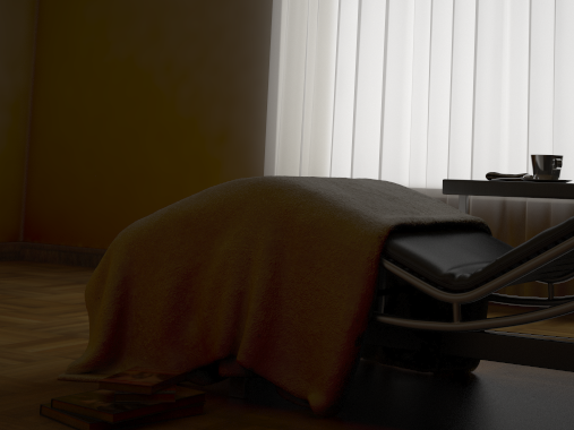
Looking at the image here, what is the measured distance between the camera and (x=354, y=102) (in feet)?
14.2

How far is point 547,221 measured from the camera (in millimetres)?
3889

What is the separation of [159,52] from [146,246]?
2732 millimetres

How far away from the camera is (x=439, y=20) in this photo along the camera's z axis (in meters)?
4.11

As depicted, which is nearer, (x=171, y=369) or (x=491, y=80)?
(x=171, y=369)

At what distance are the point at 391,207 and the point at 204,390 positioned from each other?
2.03 ft

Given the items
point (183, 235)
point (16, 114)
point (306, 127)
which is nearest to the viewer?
point (183, 235)

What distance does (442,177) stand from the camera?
4.14 meters

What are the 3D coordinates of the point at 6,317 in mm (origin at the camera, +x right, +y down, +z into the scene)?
(-950, 338, 3555)

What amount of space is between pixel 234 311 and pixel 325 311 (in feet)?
0.77

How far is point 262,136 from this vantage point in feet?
15.6

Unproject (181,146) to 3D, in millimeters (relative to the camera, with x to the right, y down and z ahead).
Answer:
(-524, -345, 5035)

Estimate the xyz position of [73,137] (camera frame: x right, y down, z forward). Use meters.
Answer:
(-1.15, -0.42, 5.47)

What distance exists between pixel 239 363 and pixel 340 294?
0.29 metres

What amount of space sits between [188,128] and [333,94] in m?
0.90

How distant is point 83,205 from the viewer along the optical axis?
17.8 ft

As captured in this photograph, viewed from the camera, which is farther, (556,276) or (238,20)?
(238,20)

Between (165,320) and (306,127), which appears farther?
(306,127)

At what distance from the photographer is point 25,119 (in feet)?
18.5

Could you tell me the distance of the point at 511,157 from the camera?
3953 mm

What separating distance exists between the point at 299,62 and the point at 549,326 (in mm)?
1667

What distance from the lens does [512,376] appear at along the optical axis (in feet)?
8.95

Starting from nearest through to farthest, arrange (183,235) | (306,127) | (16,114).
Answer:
1. (183,235)
2. (306,127)
3. (16,114)
